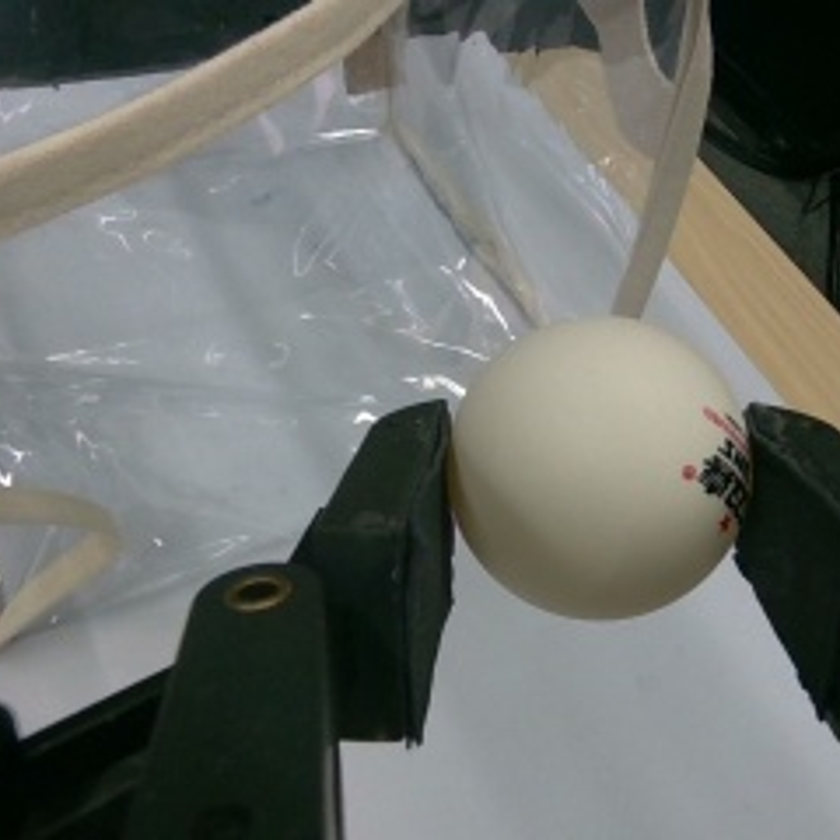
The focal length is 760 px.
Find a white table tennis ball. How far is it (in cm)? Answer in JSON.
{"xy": [600, 470], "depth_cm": 8.0}
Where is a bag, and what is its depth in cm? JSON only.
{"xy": [152, 267], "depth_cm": 32.8}
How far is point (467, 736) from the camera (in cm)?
25.5
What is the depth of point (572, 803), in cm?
25.2
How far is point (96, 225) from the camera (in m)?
0.333
